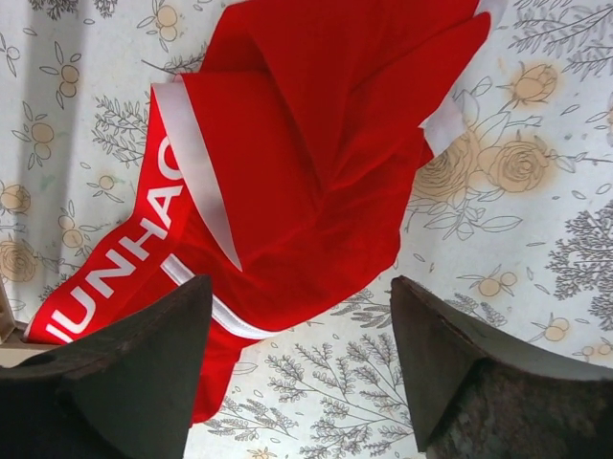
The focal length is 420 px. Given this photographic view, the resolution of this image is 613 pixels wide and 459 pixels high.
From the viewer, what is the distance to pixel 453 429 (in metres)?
0.09

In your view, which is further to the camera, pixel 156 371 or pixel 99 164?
pixel 99 164

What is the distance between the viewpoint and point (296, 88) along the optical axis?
16.6cm

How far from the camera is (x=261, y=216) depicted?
165mm

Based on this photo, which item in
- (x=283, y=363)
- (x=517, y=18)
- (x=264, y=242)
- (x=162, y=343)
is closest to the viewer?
(x=162, y=343)

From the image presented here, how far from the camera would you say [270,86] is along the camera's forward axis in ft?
0.58

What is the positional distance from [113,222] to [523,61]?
232 mm

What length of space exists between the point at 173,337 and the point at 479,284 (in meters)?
0.18

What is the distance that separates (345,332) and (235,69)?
0.510 feet

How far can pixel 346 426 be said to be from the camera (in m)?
0.26

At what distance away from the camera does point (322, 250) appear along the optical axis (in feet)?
0.64

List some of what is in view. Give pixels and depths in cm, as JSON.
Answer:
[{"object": "red briefs", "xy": [295, 143], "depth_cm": 17.3}]

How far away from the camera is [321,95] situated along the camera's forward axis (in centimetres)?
16.5

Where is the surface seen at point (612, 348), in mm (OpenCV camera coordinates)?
(175, 68, 235)

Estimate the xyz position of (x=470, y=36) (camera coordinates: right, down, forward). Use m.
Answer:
(0.071, -0.083, 0.180)

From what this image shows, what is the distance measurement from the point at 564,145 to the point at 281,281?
157 millimetres

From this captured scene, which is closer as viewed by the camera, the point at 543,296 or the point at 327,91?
the point at 327,91

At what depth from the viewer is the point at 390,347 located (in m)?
0.25
